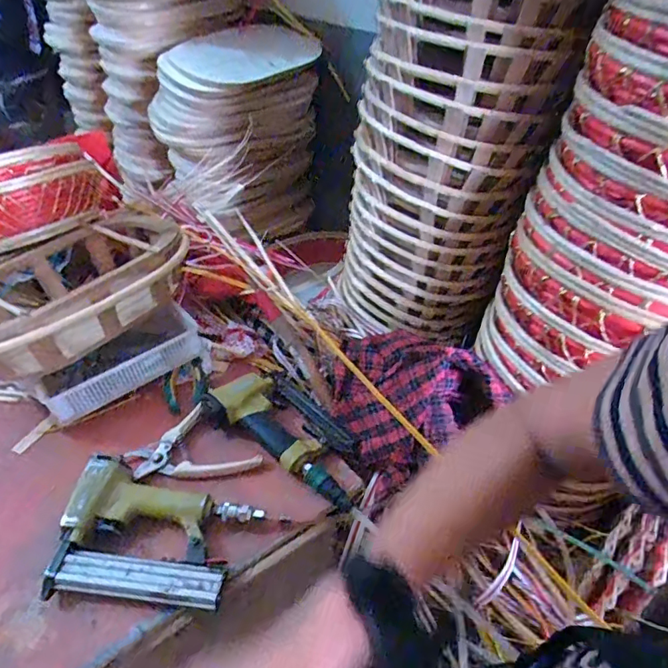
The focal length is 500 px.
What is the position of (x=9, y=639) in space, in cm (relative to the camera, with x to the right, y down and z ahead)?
(-33.4, 31.5, 51.8)

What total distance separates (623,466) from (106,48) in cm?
149.3

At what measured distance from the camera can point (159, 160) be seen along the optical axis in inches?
57.10

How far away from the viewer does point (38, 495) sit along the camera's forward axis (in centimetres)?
65.1

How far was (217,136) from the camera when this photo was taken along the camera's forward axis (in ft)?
3.87

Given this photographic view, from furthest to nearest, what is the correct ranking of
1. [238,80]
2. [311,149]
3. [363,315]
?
[311,149], [238,80], [363,315]

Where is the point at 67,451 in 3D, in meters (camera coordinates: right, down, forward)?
(-0.377, 0.167, 0.713)

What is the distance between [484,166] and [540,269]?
0.511ft

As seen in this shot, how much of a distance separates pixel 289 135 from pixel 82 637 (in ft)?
3.69

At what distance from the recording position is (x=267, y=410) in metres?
0.72

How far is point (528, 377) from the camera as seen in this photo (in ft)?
2.21

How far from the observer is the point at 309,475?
642 mm

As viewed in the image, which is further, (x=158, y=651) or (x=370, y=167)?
(x=370, y=167)

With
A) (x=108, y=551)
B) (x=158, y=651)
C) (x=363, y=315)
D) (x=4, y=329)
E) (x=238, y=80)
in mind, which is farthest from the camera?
(x=238, y=80)

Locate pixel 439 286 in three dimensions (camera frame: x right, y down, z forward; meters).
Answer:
(0.169, -0.076, 0.803)

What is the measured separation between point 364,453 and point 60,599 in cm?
38.6

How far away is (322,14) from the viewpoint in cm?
123.3

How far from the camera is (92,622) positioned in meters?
0.53

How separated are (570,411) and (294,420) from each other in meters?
0.47

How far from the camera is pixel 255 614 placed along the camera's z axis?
0.55 metres

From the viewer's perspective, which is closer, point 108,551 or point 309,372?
point 108,551

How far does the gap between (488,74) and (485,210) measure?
170 millimetres

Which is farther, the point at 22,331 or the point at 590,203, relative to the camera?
the point at 22,331
